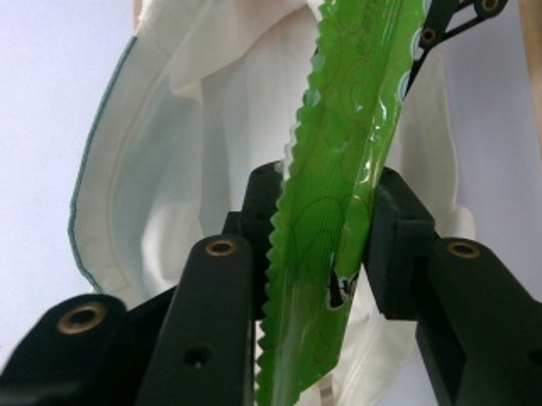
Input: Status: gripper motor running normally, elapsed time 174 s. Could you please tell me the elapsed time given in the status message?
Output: The elapsed time is 174 s.
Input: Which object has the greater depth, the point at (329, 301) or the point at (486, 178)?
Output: The point at (486, 178).
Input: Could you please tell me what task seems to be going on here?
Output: Putting a packet into a bag
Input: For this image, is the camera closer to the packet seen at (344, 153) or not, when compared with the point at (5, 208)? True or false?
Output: True.
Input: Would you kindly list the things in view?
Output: Green packet, white cloth bag, black gripper
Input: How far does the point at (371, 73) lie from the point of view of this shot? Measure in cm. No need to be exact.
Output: 9 cm.
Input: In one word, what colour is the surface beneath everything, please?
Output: White
